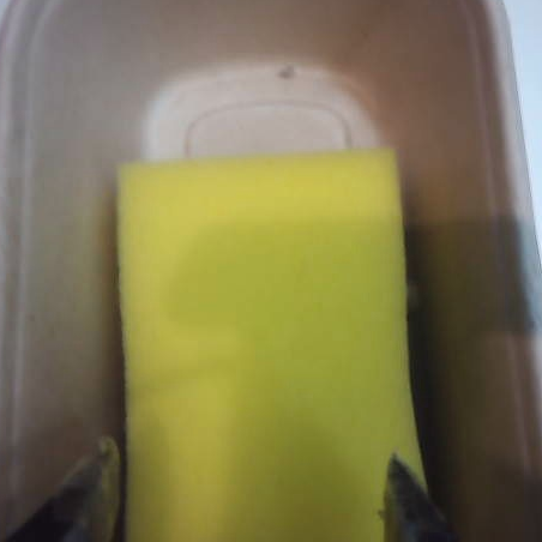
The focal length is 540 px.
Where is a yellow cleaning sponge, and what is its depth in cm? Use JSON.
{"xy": [264, 326], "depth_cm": 12.0}
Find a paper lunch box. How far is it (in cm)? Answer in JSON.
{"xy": [17, 265], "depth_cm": 11.4}
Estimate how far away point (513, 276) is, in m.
0.105
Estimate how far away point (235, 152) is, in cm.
16.0
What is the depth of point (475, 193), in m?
0.114
